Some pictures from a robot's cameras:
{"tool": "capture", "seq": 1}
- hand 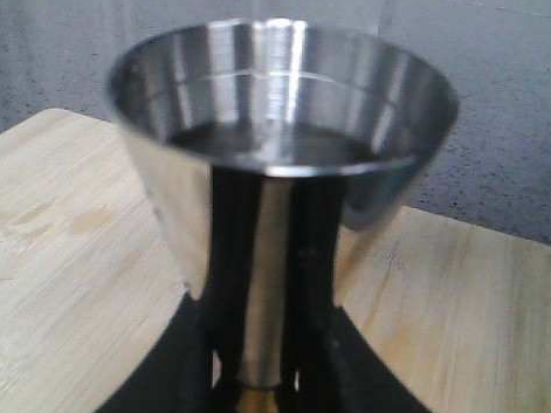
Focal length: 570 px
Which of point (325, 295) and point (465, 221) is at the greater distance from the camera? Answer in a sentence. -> Point (465, 221), it's more distant.
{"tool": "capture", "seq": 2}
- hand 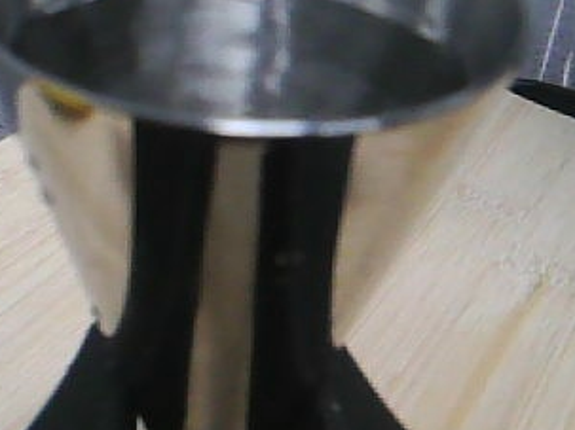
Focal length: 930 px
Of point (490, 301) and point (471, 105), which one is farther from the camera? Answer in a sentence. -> Point (490, 301) is the farther one.
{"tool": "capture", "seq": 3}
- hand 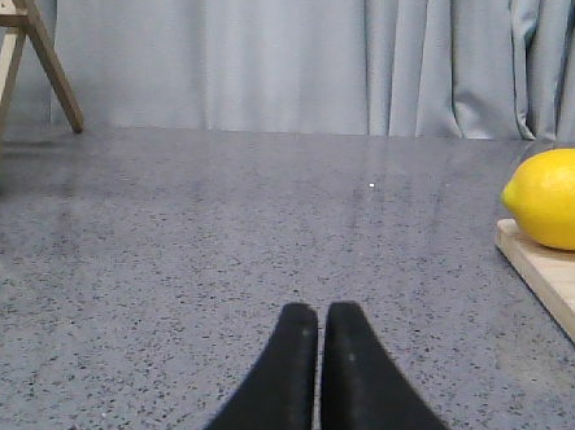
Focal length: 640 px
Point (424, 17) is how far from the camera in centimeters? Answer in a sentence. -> It's roughly 71 cm from the lens.
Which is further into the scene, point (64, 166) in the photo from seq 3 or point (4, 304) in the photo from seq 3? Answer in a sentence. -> Point (64, 166) in the photo from seq 3 is further away.
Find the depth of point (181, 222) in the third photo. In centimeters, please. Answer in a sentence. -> Point (181, 222) in the third photo sits about 48 cm away.
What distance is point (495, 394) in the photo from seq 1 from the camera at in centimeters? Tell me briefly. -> Roughly 19 cm.
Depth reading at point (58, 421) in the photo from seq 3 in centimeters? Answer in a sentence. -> It's 27 cm away.
